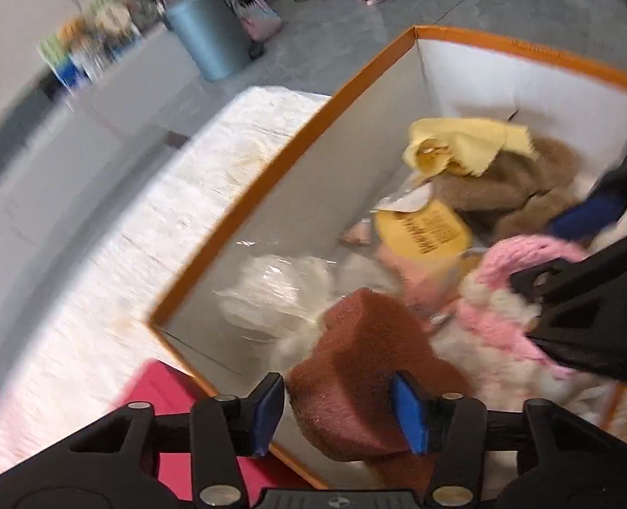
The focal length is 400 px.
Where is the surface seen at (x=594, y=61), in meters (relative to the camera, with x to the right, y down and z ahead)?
(0.829, -0.614, 0.867)

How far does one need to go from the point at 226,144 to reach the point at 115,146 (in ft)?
4.19

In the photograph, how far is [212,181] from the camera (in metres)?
0.41

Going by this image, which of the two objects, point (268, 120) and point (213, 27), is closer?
point (268, 120)

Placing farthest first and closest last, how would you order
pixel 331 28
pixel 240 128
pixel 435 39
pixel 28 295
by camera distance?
pixel 331 28, pixel 28 295, pixel 240 128, pixel 435 39

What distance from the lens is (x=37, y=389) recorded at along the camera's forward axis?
353mm

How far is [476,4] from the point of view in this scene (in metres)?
1.21

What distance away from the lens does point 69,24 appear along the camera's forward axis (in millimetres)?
1206

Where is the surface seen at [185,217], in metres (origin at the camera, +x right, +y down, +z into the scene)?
(-0.131, -0.039, 0.390)

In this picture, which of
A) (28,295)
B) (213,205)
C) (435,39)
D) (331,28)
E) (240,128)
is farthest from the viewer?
(331,28)

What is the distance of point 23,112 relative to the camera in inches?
50.37

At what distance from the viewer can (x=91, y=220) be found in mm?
1293

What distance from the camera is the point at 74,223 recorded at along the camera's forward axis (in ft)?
4.40

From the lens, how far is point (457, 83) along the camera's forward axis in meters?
0.29

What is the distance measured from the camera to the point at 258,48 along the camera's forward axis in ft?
4.86

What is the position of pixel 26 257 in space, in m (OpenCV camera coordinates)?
(-1.182, -0.018, 1.316)

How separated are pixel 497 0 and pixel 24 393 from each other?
1778mm

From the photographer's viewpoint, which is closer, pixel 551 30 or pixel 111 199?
pixel 551 30

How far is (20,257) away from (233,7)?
1336 mm

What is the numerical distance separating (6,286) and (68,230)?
15.35 inches

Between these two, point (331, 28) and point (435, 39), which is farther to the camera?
point (331, 28)

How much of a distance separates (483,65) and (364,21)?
52.78 inches

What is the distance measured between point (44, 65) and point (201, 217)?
1556 mm
